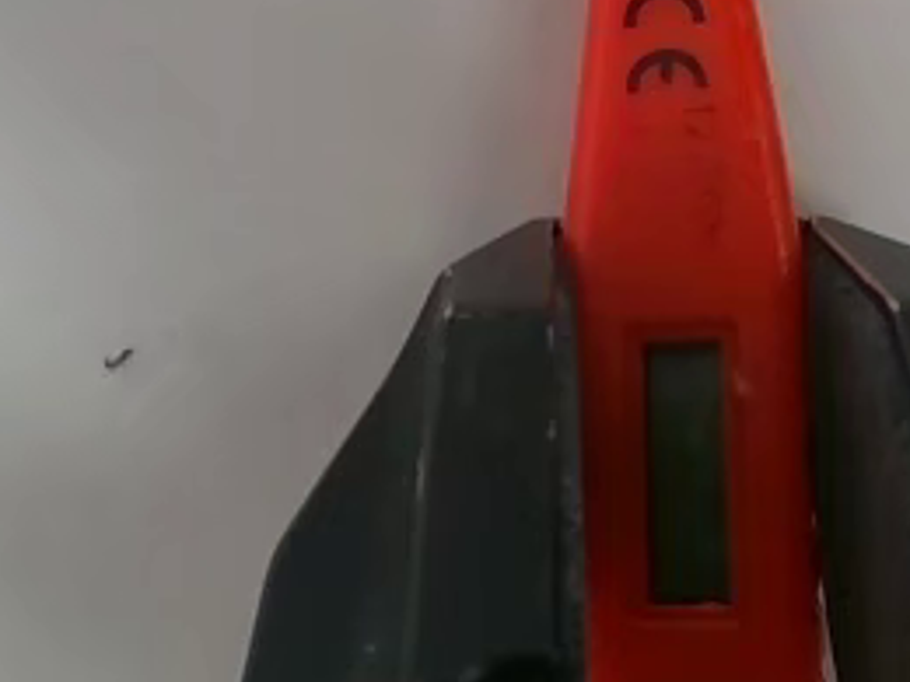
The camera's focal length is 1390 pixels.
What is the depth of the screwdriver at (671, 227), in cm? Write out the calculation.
Actual size ≈ 1.5 cm
Edges: (561, 231), (796, 224)
Size in the image = √((796 - 561)² + (231 - 224)²) = 235 px
Distance from the camera = focal length × actual size / size in the image = 1390 × 1.5 / 235 = 8.9 cm
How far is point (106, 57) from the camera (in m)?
0.10
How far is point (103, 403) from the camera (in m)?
0.10
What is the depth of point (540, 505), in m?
0.07
